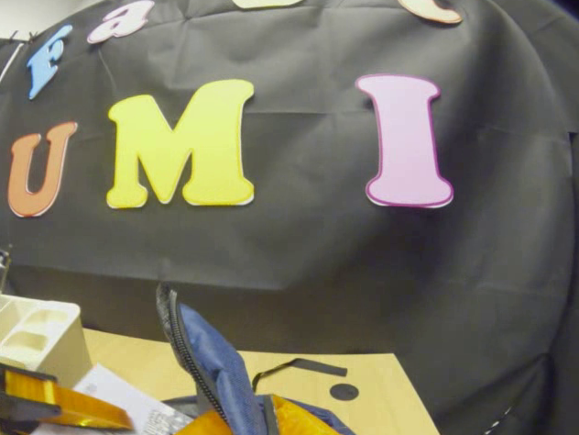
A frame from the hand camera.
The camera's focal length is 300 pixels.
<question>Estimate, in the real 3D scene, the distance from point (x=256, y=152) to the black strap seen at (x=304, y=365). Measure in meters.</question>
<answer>About 0.495 meters</answer>
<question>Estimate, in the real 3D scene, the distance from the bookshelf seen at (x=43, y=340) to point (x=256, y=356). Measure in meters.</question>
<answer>About 0.438 meters</answer>
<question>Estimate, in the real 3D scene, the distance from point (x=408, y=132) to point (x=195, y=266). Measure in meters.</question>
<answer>About 0.513 meters</answer>
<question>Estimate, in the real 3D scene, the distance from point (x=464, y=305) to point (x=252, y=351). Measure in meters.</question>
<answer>About 0.481 meters</answer>
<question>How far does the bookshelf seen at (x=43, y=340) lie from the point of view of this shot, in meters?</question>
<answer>About 0.295 meters</answer>
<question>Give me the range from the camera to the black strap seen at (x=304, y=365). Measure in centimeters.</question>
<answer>About 54.8 centimeters</answer>
